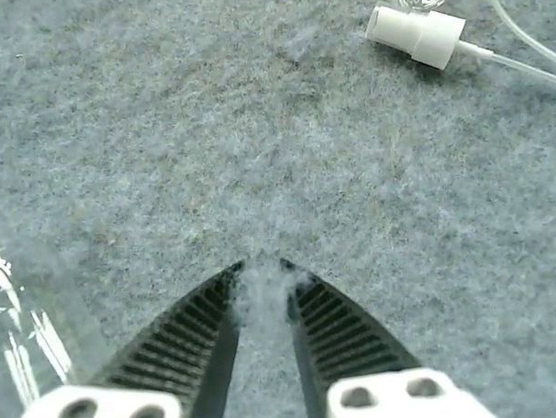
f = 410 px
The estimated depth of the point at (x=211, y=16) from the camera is 21.1 cm.
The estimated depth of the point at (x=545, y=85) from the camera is 20.0 cm.
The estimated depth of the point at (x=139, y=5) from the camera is 21.3 cm.
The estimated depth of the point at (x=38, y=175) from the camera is 18.3 cm.
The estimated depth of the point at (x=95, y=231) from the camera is 17.5 cm.
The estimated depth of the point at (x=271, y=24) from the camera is 21.0 cm.
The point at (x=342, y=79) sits 20.0 cm from the camera.
